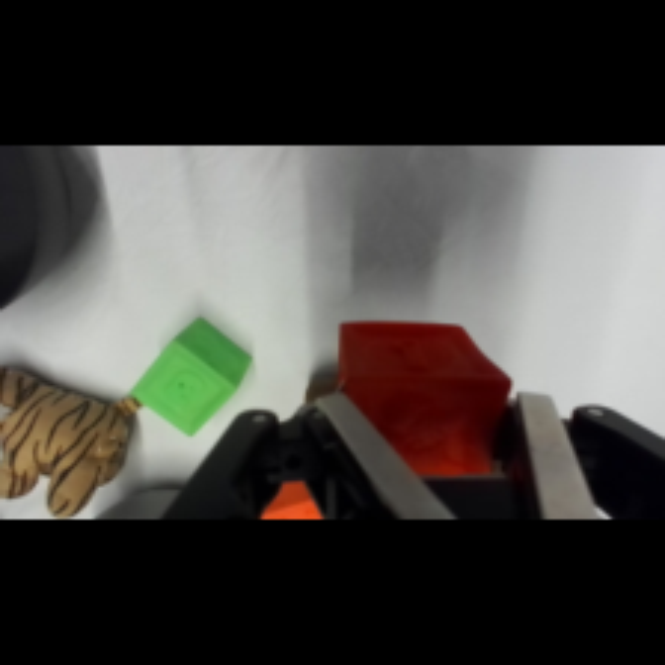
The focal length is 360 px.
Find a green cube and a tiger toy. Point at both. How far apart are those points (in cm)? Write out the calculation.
Green cube: at (203, 369), depth ≈ 24.4 cm
Tiger toy: at (78, 440), depth ≈ 26.5 cm
Gap in the image plane ≈ 11.3 cm
Depth gap = 26.5 − 24.4 = 2.1 cm
Total distance = √(gap in the image plane² + depth gap²) = √(11.3² + 2.1²) = 11.5 cm
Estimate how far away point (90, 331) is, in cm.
28.7
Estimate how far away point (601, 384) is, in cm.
29.0
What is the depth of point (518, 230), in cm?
25.3
